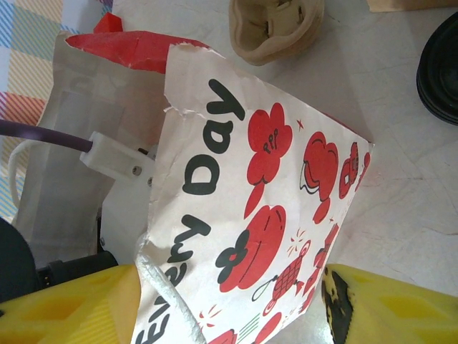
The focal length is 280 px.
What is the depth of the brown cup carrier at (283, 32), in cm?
32.5
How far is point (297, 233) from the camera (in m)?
0.194
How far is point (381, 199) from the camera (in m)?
0.282
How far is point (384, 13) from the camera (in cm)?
28.5
